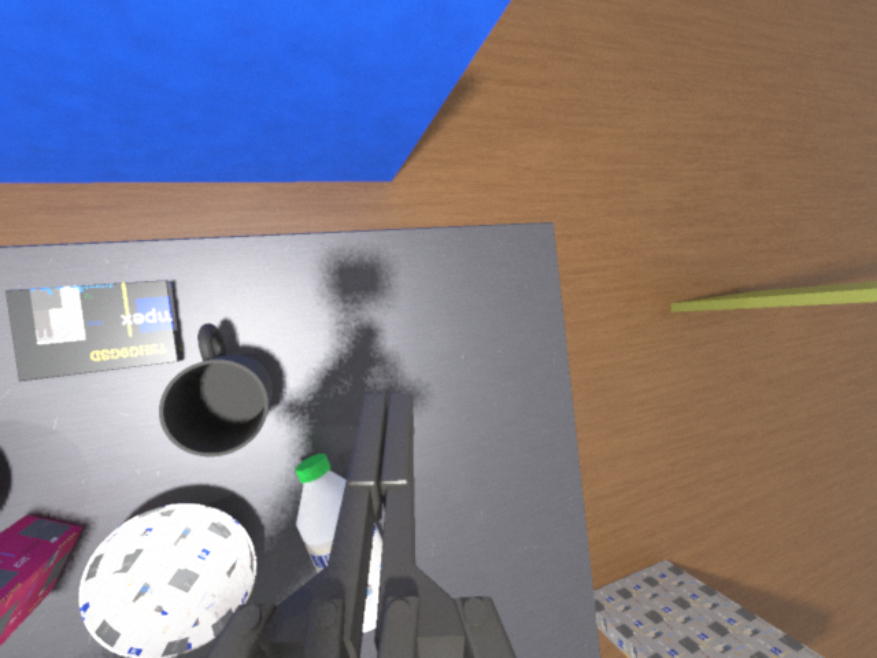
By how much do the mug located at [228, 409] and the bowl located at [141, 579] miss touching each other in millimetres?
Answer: 57
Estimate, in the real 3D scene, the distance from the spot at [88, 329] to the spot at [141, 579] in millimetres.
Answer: 227
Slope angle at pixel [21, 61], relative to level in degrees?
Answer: 90
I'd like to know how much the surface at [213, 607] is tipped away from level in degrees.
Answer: 51
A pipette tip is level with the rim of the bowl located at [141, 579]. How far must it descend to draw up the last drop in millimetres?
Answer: 37
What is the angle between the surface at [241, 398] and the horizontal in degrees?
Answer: 0
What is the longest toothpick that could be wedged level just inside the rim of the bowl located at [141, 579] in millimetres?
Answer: 124
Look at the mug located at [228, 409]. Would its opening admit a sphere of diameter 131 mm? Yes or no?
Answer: No
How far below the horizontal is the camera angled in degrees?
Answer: 70
